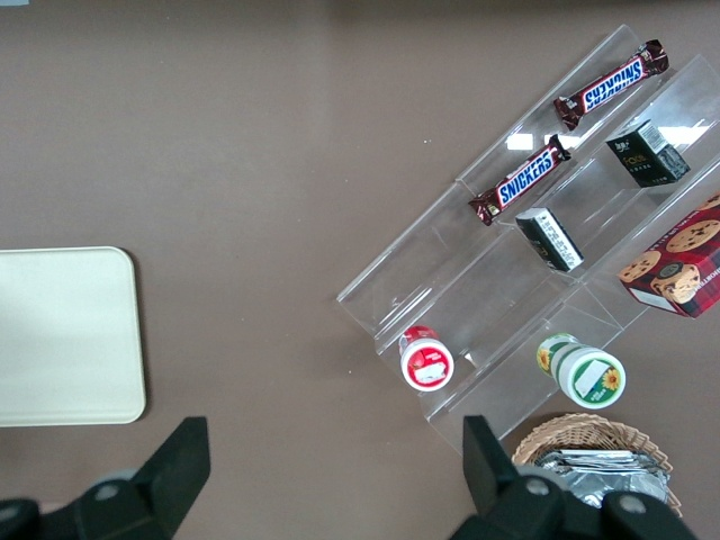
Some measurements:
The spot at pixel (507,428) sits 0.542 metres from the camera.
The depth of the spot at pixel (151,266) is 0.626 metres.
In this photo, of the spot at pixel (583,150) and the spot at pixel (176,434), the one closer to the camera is the spot at pixel (176,434).
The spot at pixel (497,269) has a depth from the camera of 0.613 metres.
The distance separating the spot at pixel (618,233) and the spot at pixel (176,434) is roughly 0.612 metres.
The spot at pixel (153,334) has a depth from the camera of 0.638 metres.
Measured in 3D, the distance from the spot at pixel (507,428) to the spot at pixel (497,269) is 0.204 metres.
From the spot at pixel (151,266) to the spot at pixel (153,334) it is 0.099 metres.
